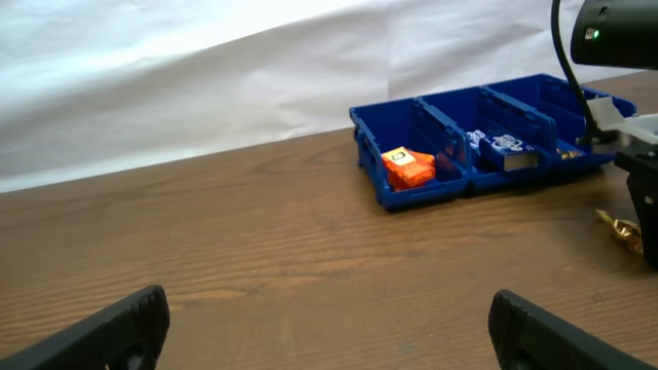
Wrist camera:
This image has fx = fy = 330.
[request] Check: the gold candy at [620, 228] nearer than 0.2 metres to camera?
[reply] no
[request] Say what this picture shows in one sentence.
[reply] A blue divided tray holding small wrapped items sits on a brown wooden table, with robot parts at the edges of the view.
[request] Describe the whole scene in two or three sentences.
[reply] A brown wood-grain table stands in front of a white sheet-like backdrop. Toward the back right is a blue tray with compartments holding an orange packet, blue and white packaging and something gold, and a shiny gold-wrapped item lies on the table nearby. Dark gripper fingers show at the bottom, and black robotic equipment with a cable comes in from the right.
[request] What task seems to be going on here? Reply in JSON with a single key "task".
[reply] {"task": "sorting small wrapped items into the compartments of a blue tray"}
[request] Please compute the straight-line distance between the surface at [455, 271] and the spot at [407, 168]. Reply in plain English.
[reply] roughly 0.135 metres
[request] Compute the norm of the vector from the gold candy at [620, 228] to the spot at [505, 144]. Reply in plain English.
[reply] Somewhere around 0.135 metres.
